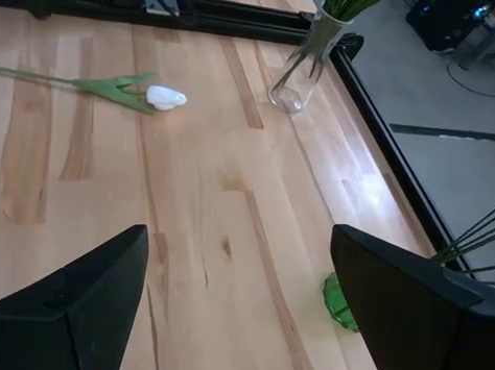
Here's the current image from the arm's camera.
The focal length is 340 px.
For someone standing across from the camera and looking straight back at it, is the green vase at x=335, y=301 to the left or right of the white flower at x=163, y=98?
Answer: Left
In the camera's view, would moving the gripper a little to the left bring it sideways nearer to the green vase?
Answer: No
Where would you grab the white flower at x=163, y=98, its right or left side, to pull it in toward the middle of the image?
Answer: Right
